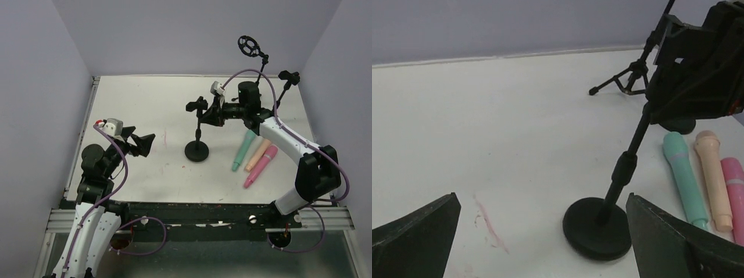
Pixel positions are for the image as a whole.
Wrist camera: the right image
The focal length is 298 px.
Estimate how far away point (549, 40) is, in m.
0.77
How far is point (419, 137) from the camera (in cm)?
50.0
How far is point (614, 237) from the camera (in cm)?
44.9
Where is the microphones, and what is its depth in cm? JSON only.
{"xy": [686, 179], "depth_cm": 54.6}
